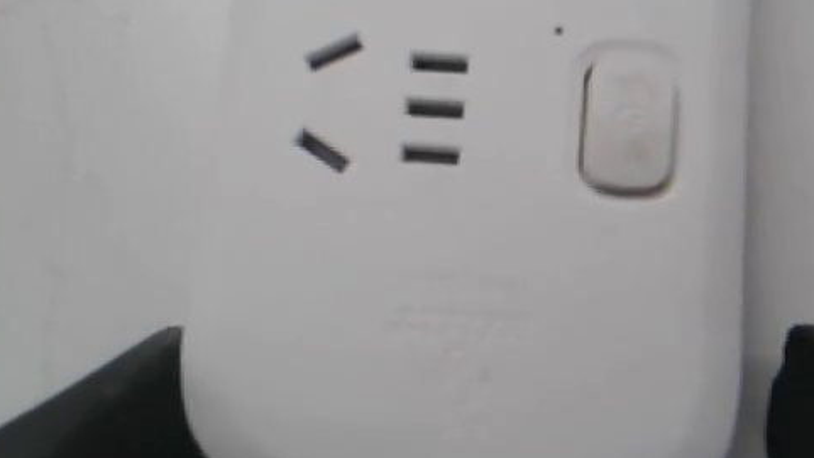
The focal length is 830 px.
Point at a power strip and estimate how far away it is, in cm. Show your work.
Location: (467, 303)
Opposite edges: (216, 167), (742, 180)
Size in pixels = √((742 − 216)² + (180 − 167)²) = 526 px
Real size ≈ 6.4 cm
Distance = focal length × real size ÷ size in pixels = 830 × 6.4 ÷ 526 = 10.1 cm
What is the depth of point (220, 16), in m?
0.146
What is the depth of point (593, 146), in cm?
10.0
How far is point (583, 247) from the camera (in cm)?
9.8
